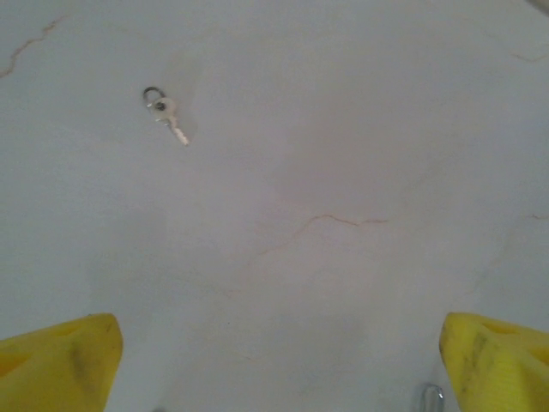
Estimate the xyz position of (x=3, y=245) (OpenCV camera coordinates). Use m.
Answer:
(-0.150, 0.022, 0.185)

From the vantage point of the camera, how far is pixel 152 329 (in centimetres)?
21.0

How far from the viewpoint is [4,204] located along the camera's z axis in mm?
186

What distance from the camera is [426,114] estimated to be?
0.304 meters

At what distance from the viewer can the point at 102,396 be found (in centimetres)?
8.6

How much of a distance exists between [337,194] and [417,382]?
17.5 cm

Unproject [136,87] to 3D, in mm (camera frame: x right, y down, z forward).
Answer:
(-89, -76, 215)

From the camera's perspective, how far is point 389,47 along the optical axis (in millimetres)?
292

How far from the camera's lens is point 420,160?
0.978 ft

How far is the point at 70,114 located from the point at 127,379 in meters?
0.164

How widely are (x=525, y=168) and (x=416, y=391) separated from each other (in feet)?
0.826

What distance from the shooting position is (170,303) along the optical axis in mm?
215

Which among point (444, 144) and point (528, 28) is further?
point (528, 28)

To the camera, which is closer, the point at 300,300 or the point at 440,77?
the point at 300,300

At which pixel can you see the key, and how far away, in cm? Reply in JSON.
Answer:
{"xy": [169, 116], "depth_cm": 22.1}

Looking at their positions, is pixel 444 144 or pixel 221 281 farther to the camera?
pixel 444 144

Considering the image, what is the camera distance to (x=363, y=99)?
0.279 meters

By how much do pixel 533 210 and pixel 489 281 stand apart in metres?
0.098
